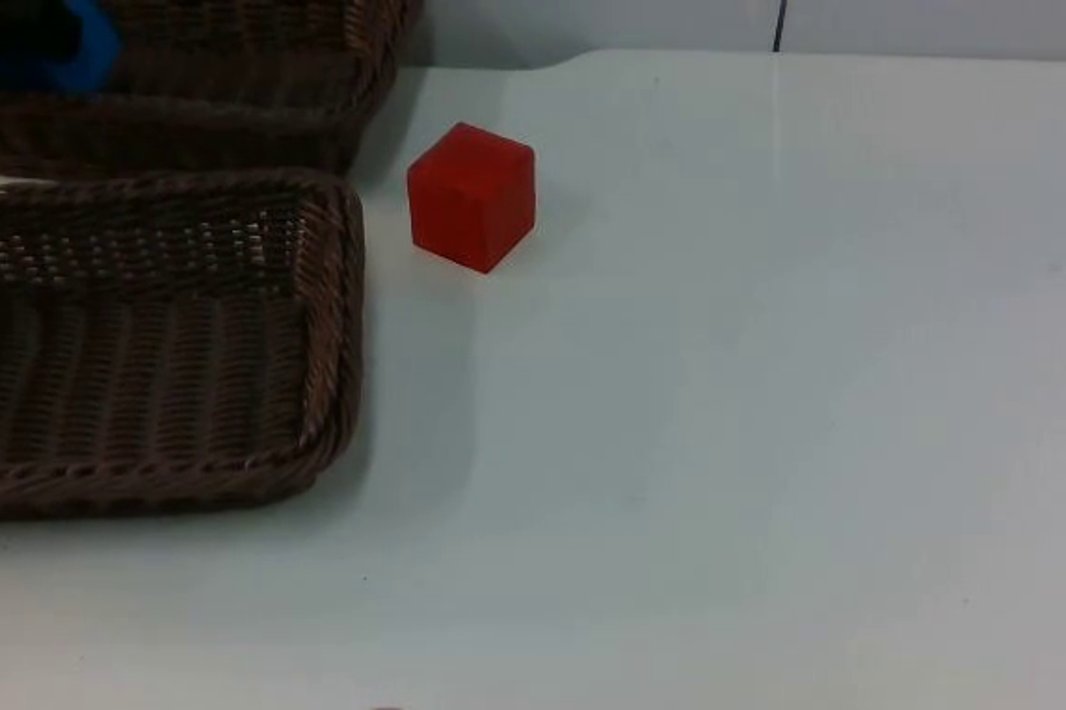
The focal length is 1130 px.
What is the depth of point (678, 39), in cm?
72.0
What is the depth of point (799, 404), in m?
0.52
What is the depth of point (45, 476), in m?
0.44
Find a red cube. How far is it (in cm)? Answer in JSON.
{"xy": [473, 186], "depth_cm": 56.1}
